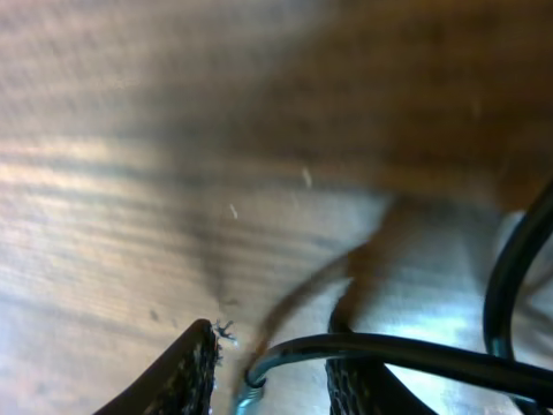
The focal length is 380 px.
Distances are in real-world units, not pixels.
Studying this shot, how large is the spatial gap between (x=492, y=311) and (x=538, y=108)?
4.1 cm

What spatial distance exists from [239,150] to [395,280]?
41mm

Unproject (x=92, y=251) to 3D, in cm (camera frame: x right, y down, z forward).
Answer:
(-5.4, 1.3, 10.8)

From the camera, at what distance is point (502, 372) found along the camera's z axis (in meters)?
0.07

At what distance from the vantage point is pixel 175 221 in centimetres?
8.8

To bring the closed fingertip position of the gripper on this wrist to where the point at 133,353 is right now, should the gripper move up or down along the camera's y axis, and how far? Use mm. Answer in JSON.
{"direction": "down", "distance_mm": 24}

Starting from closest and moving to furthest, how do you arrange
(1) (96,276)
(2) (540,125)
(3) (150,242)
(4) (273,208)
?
(2) (540,125) < (4) (273,208) < (3) (150,242) < (1) (96,276)

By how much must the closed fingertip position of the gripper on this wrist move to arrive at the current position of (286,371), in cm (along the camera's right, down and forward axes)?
(0.4, 1.7, 2.1)

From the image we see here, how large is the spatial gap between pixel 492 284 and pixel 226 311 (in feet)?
0.22

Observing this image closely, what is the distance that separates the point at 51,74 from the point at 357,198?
0.208ft

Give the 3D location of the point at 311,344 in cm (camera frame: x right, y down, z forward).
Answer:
(0.9, 3.4, 9.3)

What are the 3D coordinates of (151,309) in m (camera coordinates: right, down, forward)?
(-0.040, 0.033, 0.119)

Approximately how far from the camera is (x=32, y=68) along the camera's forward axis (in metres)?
0.07

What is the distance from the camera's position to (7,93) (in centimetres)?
7.9

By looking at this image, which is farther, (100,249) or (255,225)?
(100,249)

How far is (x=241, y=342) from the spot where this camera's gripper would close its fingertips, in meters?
0.02

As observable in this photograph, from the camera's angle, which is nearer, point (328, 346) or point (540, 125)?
point (540, 125)

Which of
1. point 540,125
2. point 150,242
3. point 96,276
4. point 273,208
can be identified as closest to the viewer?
point 540,125

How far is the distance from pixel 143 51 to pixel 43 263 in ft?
0.31

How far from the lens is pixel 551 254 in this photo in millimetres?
62

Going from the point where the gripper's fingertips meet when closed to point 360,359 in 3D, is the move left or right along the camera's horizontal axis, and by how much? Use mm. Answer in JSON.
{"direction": "right", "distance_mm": 17}

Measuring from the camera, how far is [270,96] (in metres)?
0.06

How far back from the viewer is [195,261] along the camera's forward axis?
0.10 metres

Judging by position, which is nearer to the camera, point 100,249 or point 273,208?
point 273,208

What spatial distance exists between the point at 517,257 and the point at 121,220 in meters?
0.09

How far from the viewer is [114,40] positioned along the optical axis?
0.06 metres

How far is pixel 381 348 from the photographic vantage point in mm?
76
